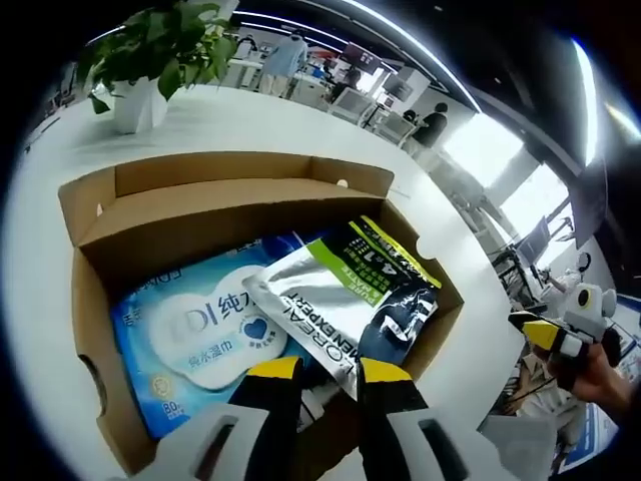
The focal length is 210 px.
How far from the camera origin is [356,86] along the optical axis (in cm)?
190.0

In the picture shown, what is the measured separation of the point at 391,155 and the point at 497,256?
0.79 m

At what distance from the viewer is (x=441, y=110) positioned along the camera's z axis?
99.05 inches

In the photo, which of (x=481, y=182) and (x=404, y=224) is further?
(x=481, y=182)

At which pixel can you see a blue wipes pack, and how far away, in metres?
(200, 326), 0.116 metres

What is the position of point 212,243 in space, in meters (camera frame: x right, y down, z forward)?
(-0.085, -0.013, 0.136)

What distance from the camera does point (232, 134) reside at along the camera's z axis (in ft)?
1.14

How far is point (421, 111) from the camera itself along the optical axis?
411.7 centimetres

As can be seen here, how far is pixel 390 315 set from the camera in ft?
0.51

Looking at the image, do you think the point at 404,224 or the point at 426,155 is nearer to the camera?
the point at 404,224

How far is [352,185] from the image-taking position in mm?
273

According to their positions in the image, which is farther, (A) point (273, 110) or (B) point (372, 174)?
(A) point (273, 110)

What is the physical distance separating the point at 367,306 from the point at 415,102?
6.27 meters

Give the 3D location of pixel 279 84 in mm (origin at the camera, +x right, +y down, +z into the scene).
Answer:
(-594, -2089, 1786)

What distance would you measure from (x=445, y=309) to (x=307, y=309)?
15.8 centimetres

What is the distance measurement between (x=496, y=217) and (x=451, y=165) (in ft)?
4.79

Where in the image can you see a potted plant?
(151, 50)

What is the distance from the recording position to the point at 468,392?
238 millimetres

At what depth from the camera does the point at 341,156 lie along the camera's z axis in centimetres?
50.3

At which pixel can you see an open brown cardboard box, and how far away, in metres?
[230,172], 0.238 metres
